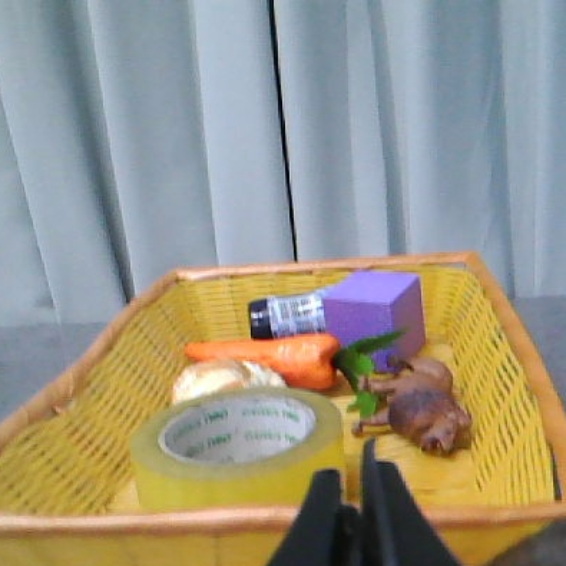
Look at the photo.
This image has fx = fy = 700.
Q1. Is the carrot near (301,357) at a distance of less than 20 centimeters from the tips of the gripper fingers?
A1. Nope

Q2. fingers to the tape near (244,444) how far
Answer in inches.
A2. 12.3 inches

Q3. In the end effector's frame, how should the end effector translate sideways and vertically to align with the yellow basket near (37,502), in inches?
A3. 6.2 inches left; 5.4 inches down

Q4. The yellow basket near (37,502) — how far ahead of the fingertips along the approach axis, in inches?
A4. 8.1 inches

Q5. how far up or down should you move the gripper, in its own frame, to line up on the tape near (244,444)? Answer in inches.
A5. 5.6 inches down

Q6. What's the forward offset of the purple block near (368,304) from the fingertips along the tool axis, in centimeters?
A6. 41.4 centimeters

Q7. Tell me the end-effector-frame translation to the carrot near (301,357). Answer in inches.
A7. 1.5 inches left; 5.3 inches down; 15.2 inches forward

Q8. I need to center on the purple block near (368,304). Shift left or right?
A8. Right

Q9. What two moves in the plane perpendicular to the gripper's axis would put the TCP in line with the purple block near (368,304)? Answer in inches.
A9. 0.5 inches right; 4.0 inches down

